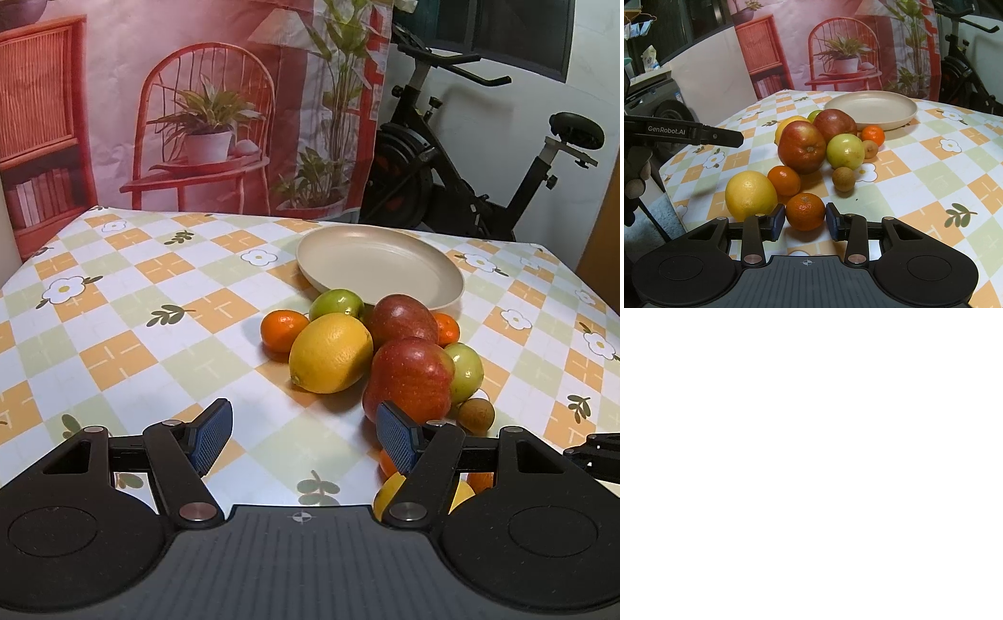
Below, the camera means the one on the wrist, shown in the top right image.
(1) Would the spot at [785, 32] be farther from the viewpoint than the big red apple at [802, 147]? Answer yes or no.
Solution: Yes
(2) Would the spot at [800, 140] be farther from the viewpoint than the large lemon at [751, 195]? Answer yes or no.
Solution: Yes
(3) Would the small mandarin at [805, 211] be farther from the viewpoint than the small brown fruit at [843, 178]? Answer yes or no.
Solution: No
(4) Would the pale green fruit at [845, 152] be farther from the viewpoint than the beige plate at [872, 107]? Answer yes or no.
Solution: No
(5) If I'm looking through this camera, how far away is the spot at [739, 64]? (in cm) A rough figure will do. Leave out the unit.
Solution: 102
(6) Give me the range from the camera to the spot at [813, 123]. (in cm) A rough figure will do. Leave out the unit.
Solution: 25
